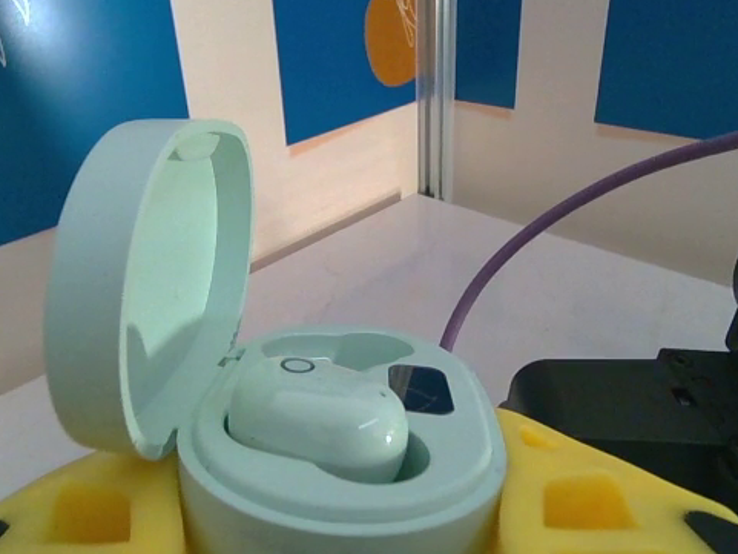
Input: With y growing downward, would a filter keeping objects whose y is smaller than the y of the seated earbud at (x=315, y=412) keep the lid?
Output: yes
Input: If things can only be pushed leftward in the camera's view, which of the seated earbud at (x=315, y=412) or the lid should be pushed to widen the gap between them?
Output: the lid
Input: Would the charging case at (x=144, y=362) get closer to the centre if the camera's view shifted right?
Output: no
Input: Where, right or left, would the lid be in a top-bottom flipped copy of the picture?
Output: left
